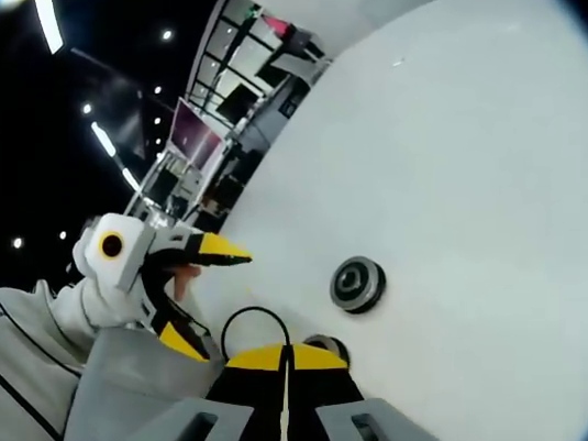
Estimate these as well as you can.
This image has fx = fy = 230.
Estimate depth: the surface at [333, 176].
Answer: 0.31 meters.
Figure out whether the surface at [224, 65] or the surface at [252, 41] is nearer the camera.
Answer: The surface at [252, 41].
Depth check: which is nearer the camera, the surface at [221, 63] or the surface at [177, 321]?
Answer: The surface at [177, 321].
